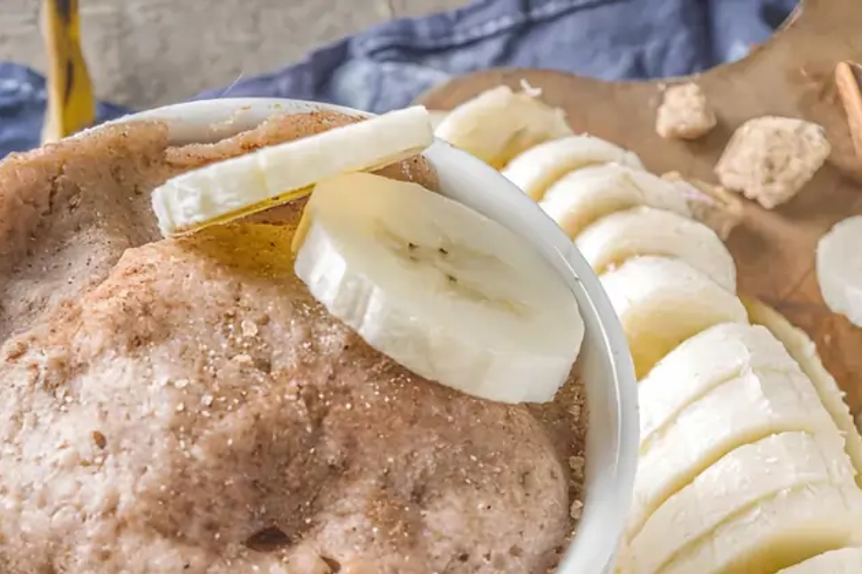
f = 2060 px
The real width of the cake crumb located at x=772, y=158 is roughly 1.4 centimetres.
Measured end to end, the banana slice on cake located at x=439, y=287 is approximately 3.3 centimetres.
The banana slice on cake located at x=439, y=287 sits 22.5 centimetres from the camera.
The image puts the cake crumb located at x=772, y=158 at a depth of 32.7 centimetres.
